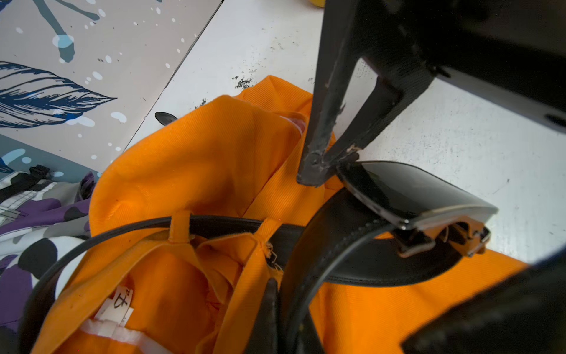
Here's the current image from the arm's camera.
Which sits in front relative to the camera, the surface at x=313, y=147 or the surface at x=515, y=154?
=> surface at x=313, y=147
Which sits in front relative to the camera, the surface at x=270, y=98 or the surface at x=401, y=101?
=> surface at x=401, y=101
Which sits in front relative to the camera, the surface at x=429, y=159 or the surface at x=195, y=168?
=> surface at x=195, y=168
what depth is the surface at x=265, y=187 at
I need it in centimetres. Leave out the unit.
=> 14.7
